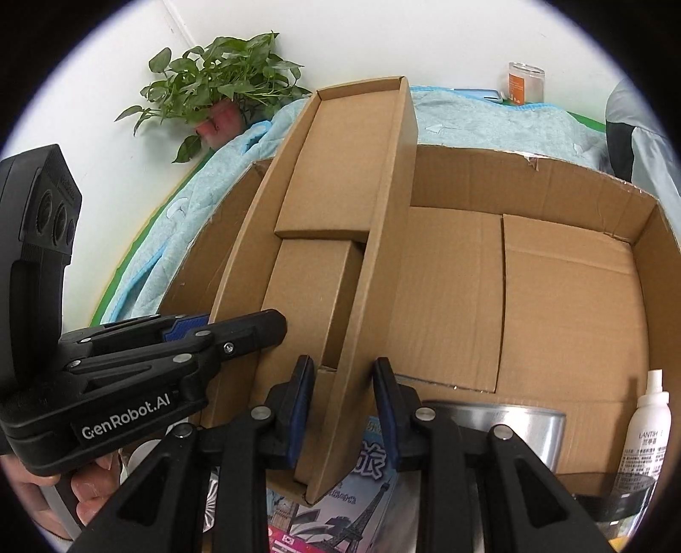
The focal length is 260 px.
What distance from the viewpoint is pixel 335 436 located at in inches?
3.69

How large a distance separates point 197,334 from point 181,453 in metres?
0.057

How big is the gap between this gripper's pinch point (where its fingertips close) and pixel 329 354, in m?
0.010

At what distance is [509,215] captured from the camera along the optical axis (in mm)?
206

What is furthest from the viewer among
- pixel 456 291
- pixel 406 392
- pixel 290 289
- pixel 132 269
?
pixel 132 269

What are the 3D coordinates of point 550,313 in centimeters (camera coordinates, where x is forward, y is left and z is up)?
(15.9, -16.5, -1.6)

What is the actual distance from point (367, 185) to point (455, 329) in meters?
0.119

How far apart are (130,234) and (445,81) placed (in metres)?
0.969

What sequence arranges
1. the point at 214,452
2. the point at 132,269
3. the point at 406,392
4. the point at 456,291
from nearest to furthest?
the point at 214,452
the point at 406,392
the point at 456,291
the point at 132,269

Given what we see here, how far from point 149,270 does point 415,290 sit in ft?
1.273

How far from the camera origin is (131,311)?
0.307 m

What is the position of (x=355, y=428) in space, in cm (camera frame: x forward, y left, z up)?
(11.2, -0.6, -6.4)

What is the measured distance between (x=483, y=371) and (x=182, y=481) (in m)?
0.180

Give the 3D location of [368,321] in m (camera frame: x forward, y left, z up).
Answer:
(0.111, -0.011, -0.012)

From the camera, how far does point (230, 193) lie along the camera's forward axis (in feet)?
0.906

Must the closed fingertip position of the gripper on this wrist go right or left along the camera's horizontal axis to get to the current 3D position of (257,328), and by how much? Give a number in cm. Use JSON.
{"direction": "left", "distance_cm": 4.4}

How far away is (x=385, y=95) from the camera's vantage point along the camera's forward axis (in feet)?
0.531

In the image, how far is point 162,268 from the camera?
33.1 cm

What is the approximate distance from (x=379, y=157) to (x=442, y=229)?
0.107 metres

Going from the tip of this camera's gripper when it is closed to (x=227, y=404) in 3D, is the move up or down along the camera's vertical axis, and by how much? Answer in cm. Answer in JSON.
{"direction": "down", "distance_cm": 2.7}

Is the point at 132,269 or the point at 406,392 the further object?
the point at 132,269

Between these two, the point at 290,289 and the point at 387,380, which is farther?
the point at 290,289

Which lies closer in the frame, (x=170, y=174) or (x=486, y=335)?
(x=486, y=335)

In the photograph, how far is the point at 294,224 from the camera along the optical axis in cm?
15.7

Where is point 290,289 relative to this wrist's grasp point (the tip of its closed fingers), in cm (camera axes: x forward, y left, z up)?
(2.4, 3.2, 3.8)

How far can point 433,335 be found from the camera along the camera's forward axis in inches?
7.24

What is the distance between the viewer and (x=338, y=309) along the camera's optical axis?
139 mm
